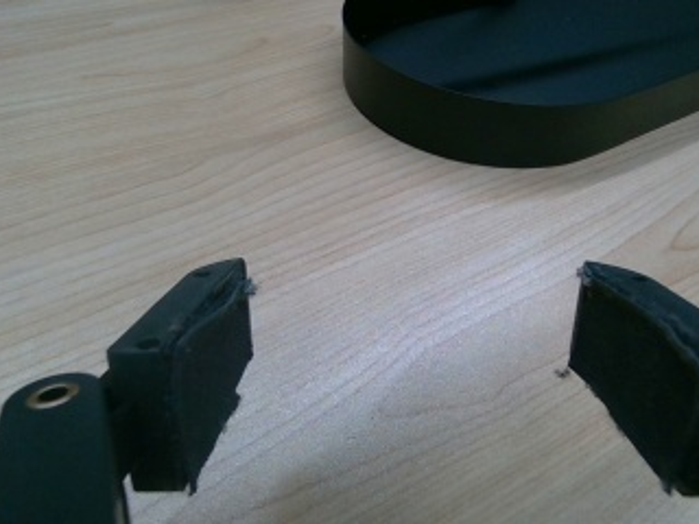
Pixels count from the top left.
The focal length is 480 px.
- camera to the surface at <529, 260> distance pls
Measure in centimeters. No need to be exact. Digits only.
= 17
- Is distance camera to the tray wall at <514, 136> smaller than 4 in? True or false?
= false
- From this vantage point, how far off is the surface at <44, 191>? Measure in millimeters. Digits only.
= 191
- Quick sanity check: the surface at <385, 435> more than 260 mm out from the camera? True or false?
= false
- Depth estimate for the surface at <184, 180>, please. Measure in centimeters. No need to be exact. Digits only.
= 20
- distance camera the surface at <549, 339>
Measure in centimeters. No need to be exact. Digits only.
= 15
